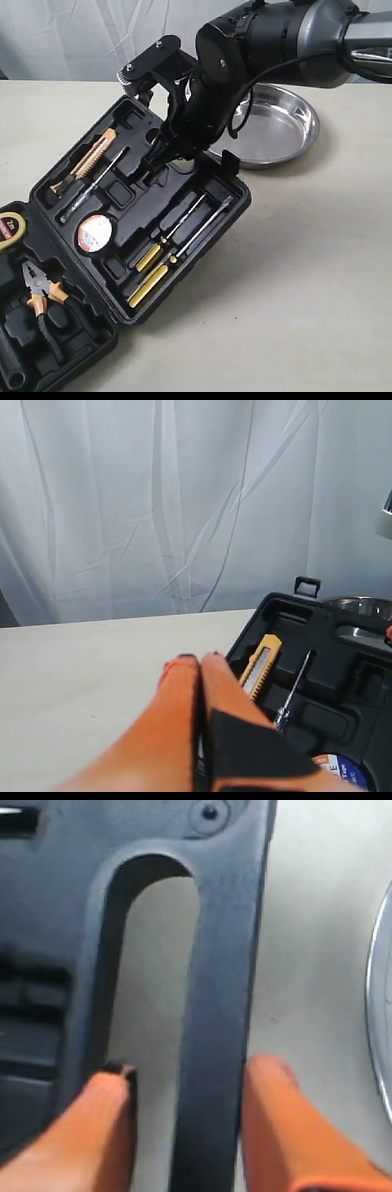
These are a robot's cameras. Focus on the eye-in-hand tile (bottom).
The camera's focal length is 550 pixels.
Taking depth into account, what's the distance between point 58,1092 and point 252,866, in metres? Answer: 0.062 m.
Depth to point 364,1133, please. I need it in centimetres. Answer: 25.3 cm.
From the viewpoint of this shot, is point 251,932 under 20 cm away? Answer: Yes.
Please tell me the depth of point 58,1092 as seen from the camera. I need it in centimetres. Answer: 11.8 cm.
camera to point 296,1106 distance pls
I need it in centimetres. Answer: 9.7 cm.
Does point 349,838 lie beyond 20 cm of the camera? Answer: Yes.
